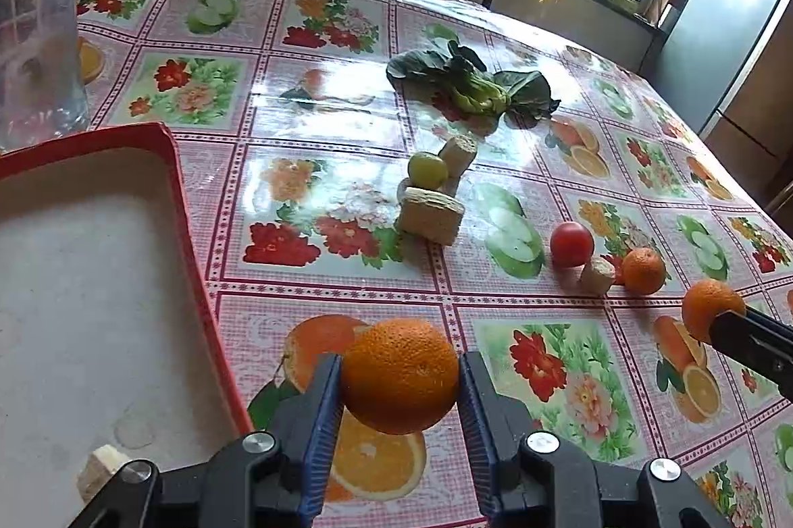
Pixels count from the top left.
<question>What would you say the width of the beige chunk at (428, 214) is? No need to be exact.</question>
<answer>The beige chunk at (428, 214): about 0.04 meters.</answer>
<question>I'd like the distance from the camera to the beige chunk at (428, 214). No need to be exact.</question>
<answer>Around 0.24 meters.</answer>
